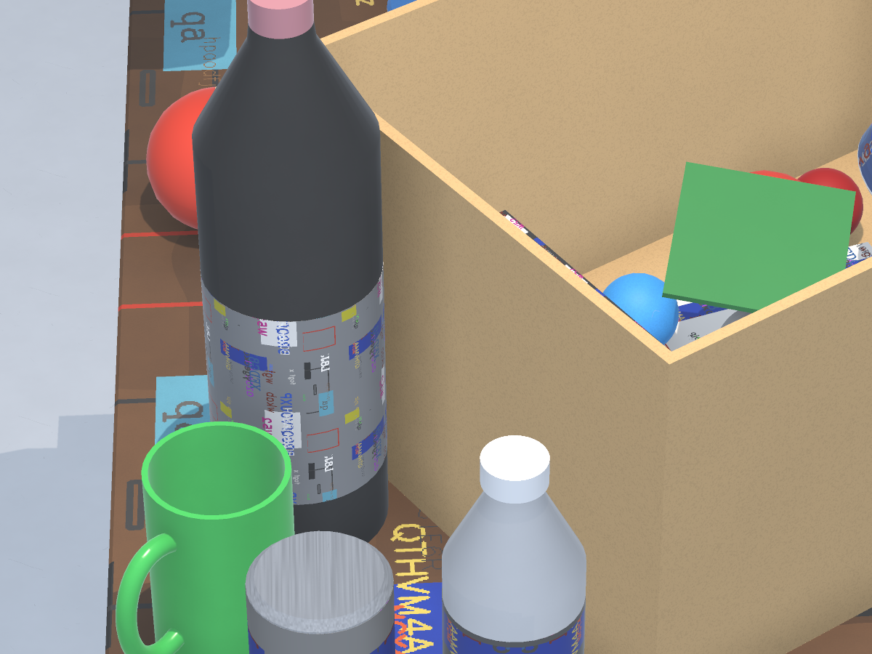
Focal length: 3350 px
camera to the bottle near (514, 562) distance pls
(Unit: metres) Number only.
1.45

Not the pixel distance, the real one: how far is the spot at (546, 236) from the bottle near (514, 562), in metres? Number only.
0.40

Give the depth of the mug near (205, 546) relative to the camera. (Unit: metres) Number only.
1.55

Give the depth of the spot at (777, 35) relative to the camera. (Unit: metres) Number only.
1.85

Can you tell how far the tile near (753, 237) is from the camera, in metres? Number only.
1.67

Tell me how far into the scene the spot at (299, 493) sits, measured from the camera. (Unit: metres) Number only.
1.65

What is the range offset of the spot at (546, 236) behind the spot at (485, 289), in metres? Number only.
0.26

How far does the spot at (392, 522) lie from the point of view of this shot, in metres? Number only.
1.70

